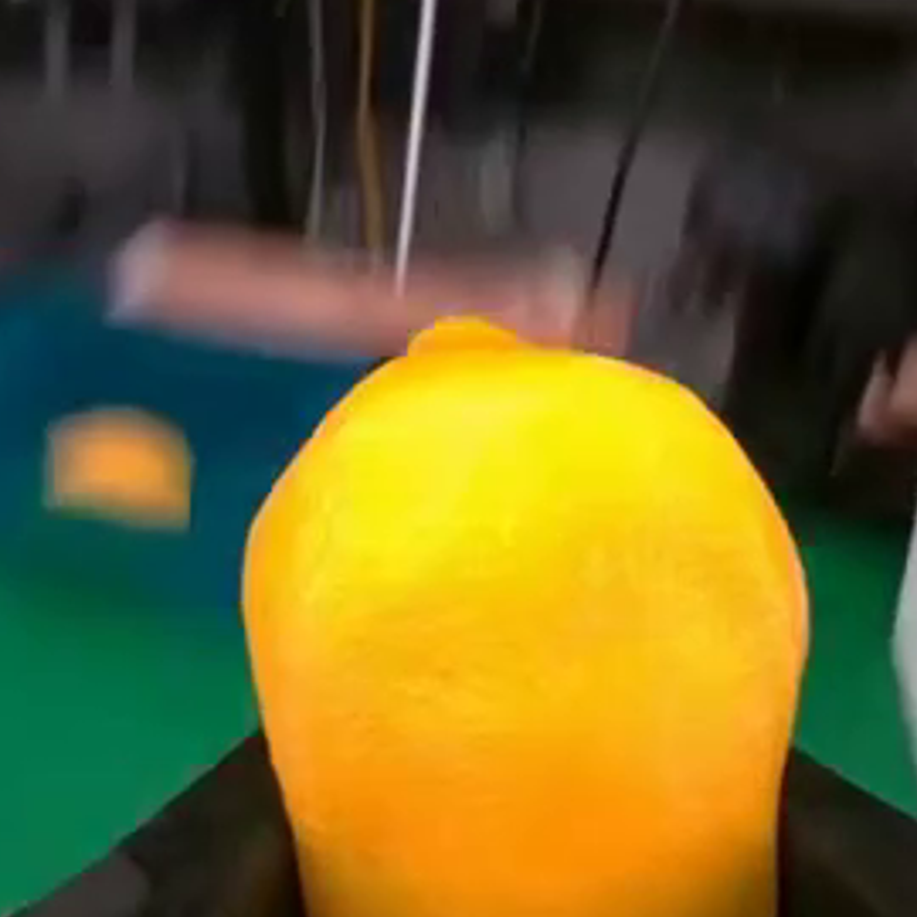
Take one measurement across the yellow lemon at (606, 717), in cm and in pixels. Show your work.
True size ≈ 3.9 cm
Endpoints: (273, 769), (800, 687)
Apparent size = √((800 - 273)² + (769 - 687)²) = 533 px
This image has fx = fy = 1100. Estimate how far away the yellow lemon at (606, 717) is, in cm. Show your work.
Depth = focal length · true size / apparent size = 1100 · 3.9 / 533 = 8.0 cm
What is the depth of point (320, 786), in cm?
7.7
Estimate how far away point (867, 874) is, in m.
0.07
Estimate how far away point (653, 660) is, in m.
0.07
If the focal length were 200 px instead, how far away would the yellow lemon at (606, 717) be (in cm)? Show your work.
Depth = focal length · true size / apparent size = 200 · 3.9 / 533 = 1.5 cm
